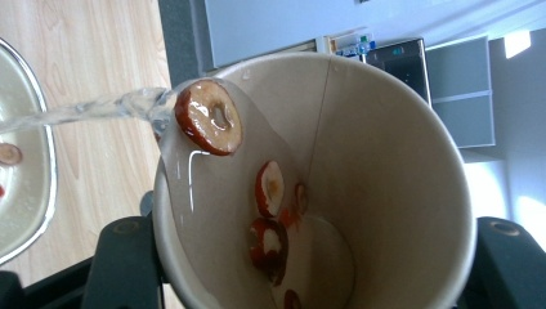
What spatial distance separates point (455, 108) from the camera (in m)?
1.968

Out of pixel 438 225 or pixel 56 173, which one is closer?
pixel 438 225

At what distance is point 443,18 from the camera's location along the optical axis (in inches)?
56.88

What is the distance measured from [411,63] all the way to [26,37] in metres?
1.793

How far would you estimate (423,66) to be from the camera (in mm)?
1638

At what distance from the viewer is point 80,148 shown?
0.330 meters

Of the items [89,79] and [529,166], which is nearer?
[89,79]

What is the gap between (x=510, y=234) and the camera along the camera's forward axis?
0.207 ft

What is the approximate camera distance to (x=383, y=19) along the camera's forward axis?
1290mm

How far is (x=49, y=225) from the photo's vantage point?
0.955 ft

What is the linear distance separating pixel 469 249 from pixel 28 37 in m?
0.407

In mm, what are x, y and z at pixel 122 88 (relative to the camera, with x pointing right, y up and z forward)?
(-212, 94, 395)

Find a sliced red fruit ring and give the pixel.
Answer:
(210, 117)

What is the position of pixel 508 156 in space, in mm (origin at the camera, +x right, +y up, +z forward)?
(1849, -16, 2175)

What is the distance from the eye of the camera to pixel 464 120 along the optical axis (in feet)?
6.442

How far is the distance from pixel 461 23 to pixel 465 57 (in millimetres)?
435

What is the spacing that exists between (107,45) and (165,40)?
1111mm

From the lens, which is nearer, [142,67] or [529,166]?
[142,67]
